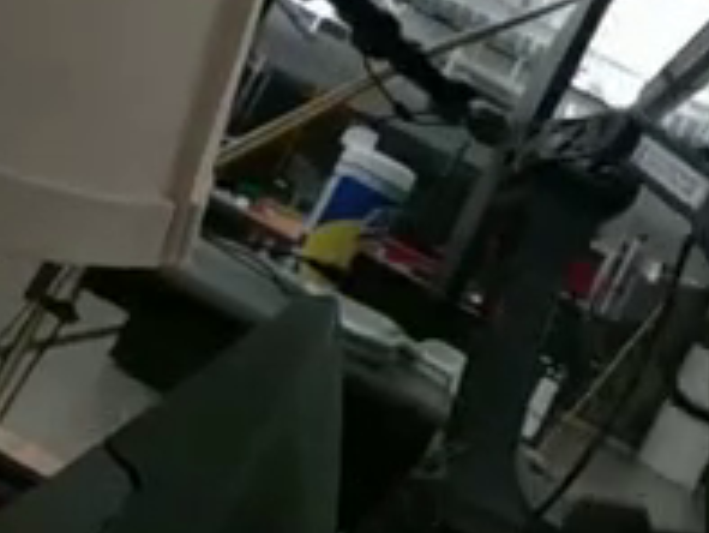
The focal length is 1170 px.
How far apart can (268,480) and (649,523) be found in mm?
530

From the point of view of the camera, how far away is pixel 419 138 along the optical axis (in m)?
1.719

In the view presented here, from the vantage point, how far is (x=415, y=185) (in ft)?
5.813

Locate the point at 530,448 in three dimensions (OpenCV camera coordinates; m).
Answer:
(0.117, 0.118, 0.777)

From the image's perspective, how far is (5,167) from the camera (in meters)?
0.236

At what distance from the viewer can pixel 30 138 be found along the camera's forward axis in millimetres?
239

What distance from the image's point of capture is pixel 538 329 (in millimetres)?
778

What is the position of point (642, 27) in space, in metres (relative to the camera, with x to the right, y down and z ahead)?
(1.249, -1.038, 4.916)

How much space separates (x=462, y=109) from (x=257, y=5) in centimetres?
129.2

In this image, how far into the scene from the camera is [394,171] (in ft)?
5.819

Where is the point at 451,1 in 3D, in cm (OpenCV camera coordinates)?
(45.0, -122.3, 527.6)

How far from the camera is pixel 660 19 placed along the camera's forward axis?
489.3 centimetres

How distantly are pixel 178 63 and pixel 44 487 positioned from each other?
0.669 feet

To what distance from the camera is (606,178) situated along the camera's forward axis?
797 mm

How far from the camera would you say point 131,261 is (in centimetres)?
27.2
